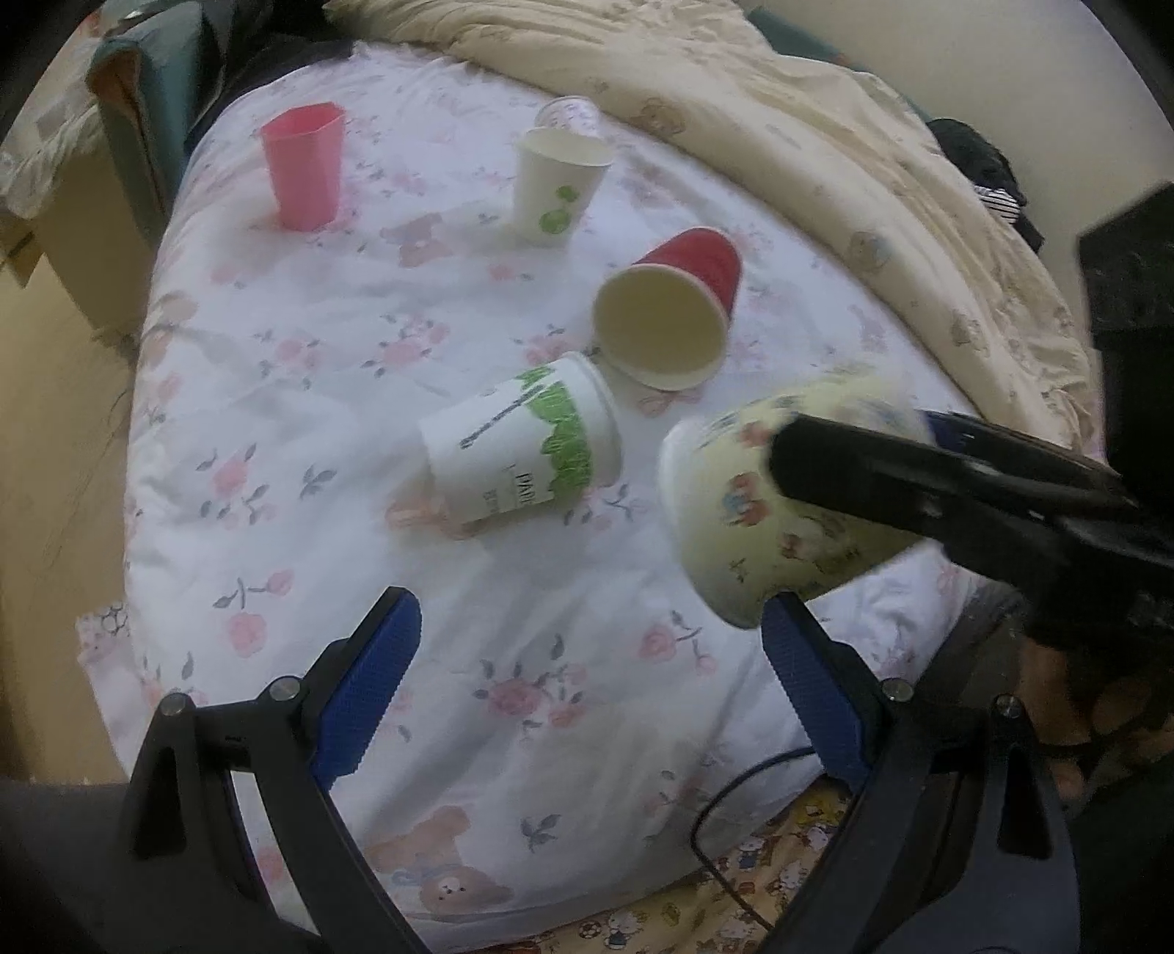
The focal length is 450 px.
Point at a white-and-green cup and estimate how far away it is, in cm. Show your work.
Position in the image: (540, 439)
Opposite edges: (431, 468), (614, 411)
Size in pixels = √((614 - 431)² + (468 - 411)²) = 192 px
Real size ≈ 8.1 cm
Depth = focal length · real size / size in pixels = 450 · 8.1 / 192 = 19.0 cm
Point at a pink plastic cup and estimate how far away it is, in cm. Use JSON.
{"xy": [303, 140], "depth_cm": 19.3}
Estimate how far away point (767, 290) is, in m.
0.37
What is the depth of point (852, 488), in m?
0.08
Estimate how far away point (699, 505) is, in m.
0.12
